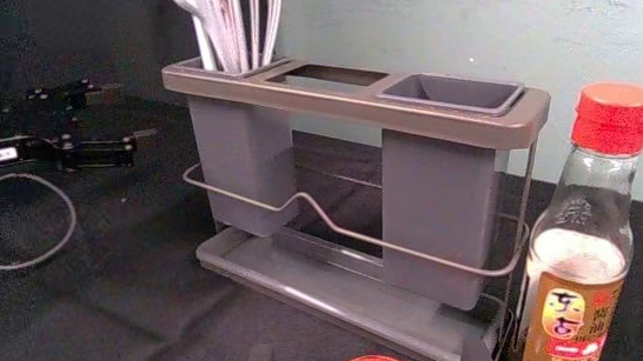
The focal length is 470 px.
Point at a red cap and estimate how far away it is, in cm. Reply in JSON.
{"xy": [615, 112], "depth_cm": 18.6}
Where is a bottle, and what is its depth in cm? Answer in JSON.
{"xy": [581, 238], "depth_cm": 21.6}
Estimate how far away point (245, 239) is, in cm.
39.6
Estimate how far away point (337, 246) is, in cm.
37.2
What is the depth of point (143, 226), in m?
0.439
